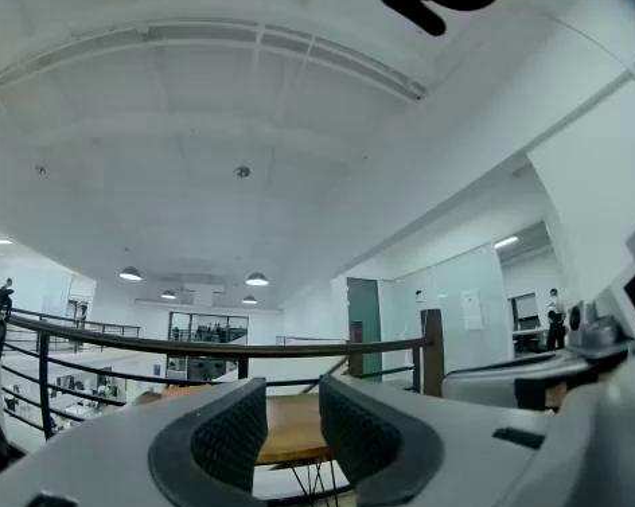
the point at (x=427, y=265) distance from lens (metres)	4.12
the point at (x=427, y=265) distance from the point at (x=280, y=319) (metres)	5.73
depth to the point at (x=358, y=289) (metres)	4.55
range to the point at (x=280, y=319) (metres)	7.68
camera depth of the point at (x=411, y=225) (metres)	2.17
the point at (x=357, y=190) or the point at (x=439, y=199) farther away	point at (x=357, y=190)
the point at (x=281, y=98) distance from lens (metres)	2.07
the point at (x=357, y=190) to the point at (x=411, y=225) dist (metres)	1.20
